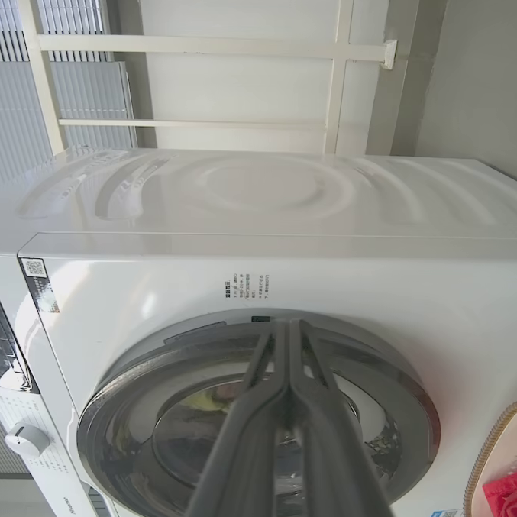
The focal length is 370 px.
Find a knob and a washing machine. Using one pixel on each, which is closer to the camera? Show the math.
Knob: at (27, 441), depth: about 47.9 cm
Washing machine: at (115, 273), depth: about 36.0 cm
Compare the depths: 36.0 < 47.9
Answer: washing machine
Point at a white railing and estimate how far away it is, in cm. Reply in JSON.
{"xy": [340, 51], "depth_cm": 92.0}
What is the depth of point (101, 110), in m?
1.001
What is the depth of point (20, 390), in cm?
45.4
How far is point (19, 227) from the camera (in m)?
0.402
